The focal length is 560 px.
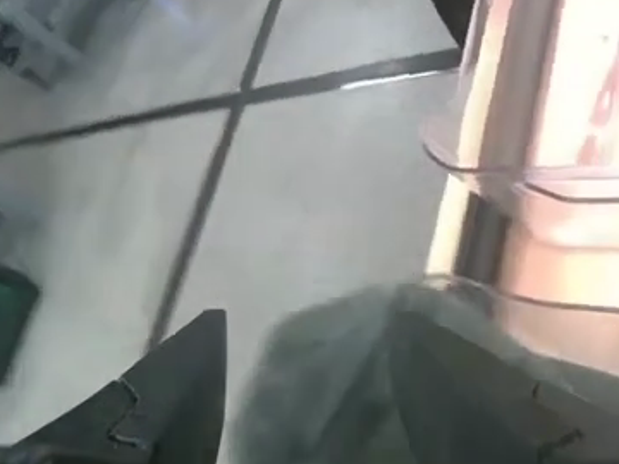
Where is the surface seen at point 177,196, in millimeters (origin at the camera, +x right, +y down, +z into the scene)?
(-495, -132, 2059)

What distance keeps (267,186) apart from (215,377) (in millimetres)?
1725

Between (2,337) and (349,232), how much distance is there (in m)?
1.655

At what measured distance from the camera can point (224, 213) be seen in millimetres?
1864

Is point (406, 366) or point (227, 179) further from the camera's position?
point (227, 179)

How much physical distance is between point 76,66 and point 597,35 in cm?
337.3

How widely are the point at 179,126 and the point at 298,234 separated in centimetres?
92.3

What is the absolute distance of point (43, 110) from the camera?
10.674 feet

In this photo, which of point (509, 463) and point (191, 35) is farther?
point (191, 35)

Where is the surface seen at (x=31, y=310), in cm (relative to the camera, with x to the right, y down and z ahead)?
(-122.1, 34.4, 234.1)

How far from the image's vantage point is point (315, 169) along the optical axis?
67.00 inches

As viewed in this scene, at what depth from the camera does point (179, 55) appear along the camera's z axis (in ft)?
8.258

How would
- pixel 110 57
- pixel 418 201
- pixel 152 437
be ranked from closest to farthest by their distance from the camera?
1. pixel 152 437
2. pixel 418 201
3. pixel 110 57

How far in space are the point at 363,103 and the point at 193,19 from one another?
1301mm

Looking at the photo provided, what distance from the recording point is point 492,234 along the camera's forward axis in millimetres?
333

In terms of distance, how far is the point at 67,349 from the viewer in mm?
2076

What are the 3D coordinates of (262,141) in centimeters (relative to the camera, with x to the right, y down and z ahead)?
(-16.5, -30.9, 190.7)

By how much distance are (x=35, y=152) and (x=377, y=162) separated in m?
2.336

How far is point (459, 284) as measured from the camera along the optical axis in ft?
1.059

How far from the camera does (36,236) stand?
103.43 inches

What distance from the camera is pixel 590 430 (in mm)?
64

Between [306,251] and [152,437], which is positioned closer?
[152,437]

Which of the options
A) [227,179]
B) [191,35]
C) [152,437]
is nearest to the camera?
[152,437]
